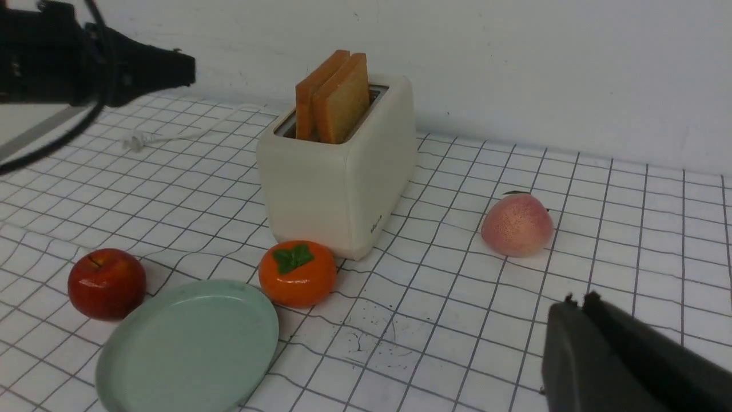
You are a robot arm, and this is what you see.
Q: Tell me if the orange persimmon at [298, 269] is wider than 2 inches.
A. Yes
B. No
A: A. Yes
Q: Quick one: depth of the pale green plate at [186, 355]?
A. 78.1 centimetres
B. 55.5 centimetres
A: B. 55.5 centimetres
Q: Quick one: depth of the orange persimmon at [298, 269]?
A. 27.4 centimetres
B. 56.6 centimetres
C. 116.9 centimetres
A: B. 56.6 centimetres
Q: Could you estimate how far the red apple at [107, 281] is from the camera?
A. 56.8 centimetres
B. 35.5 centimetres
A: A. 56.8 centimetres
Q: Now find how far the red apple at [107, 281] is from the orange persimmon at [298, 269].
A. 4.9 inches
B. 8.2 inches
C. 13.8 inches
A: B. 8.2 inches
